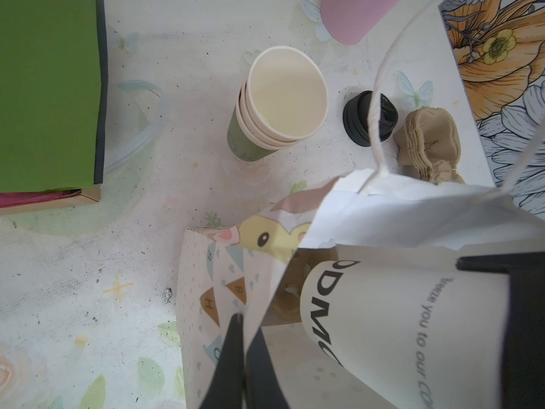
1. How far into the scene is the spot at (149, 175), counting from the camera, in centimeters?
approximately 29.0 cm
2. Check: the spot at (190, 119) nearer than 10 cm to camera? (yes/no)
no
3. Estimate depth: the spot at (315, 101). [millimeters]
approximately 239 mm
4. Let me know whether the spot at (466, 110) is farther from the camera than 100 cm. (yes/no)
no
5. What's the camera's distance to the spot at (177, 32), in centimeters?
approximately 32.2 cm
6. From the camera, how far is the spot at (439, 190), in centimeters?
approximately 11.5 cm
